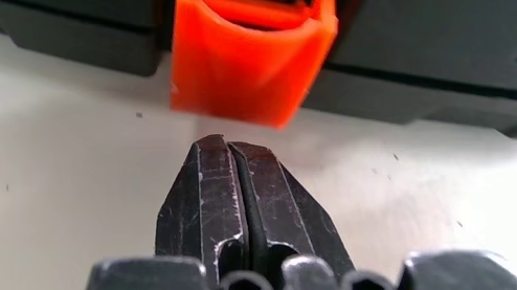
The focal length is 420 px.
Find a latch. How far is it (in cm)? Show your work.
Position in the image: (249, 58)
Opposite edges: (173, 33), (322, 62)
Size in the image = sqrt((322 - 173)**2 + (62 - 33)**2) = 152 px
True size ~ 2.9 cm
Distance = focal length * true size / size in the image = 420 * 2.9 / 152 = 8.0 cm
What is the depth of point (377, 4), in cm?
7.5
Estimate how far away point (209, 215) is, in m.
0.067
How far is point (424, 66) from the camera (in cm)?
8.8
